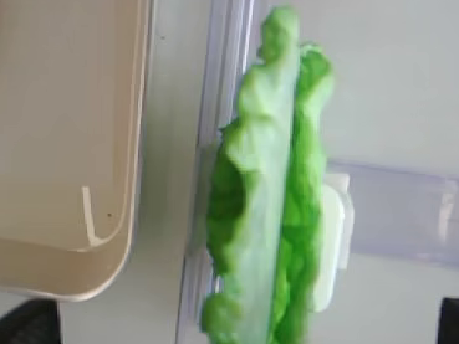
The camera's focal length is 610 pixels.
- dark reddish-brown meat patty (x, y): dark reddish-brown meat patty not found
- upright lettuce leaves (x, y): (264, 257)
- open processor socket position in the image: open processor socket not visible
